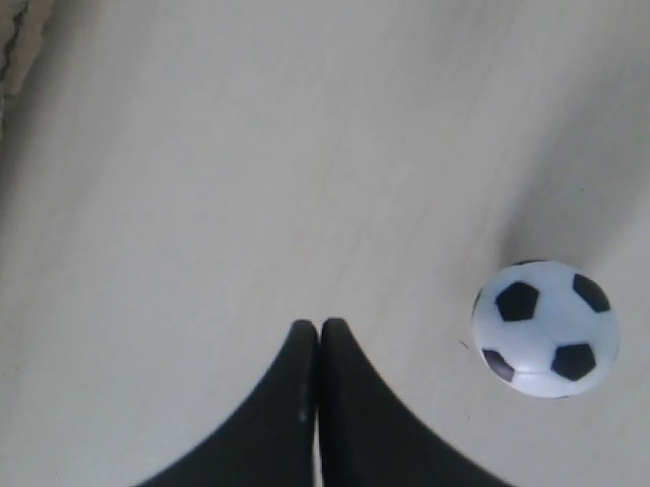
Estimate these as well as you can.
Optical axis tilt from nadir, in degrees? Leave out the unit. 15
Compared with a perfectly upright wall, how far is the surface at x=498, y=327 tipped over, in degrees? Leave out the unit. 37
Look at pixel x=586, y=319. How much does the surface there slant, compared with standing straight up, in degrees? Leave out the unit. 64
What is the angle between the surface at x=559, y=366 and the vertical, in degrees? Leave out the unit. 76
